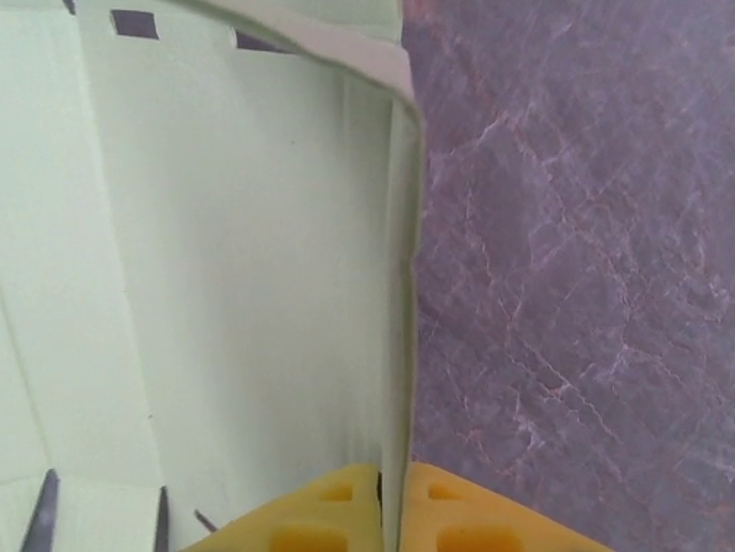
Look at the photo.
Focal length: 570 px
larger camera distance the spot at pixel (621, 44) or the spot at pixel (528, 539): the spot at pixel (621, 44)
more distant of the spot at pixel (12, 113) / the spot at pixel (554, 447): the spot at pixel (554, 447)
depth at the spot at pixel (108, 28): 6.2 inches
the spot at pixel (699, 535) depth estimate: 13.9 inches
